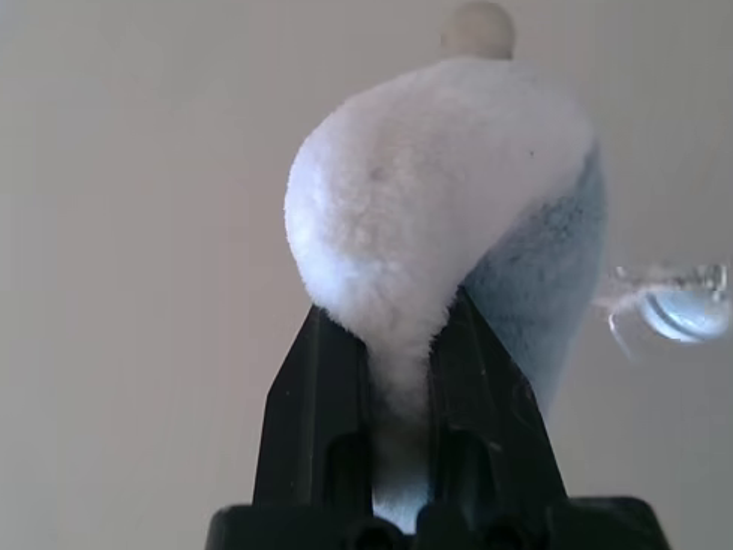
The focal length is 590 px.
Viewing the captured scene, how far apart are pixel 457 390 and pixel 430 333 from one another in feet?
0.046

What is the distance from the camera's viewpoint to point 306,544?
63 mm

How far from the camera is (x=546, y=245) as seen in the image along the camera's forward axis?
0.117 metres

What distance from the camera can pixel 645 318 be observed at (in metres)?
0.189

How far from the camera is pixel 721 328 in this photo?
0.584ft

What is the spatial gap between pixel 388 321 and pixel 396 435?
0.062ft

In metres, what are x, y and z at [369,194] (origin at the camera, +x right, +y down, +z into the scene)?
(0.000, -0.014, 0.100)

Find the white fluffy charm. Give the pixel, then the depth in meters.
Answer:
(433,194), 0.101 meters

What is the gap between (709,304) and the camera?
0.180 m

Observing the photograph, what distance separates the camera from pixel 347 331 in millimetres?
100

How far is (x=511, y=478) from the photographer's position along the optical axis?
72mm

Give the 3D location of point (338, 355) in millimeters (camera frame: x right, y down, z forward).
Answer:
(-5, 13, 94)

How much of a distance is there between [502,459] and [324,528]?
0.024 m

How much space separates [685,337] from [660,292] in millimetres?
17

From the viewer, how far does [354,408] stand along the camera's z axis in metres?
0.083
